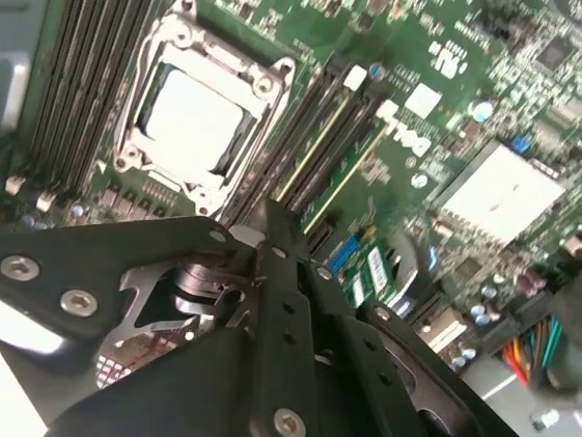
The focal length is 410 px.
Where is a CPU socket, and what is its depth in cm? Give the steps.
Position in the image: (204, 106)
Endpoints: (154, 178), (230, 46)
Size in pixels = sqrt((230 - 154)**2 + (178 - 46)**2) = 152 px
Physical size ~ 8.4 cm
Distance from the camera = focal length * physical size / size in pixels = 410 * 8.4 / 152 = 22.7 cm
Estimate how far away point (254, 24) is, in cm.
19.7
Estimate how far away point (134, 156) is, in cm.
23.3
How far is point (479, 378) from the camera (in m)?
0.267
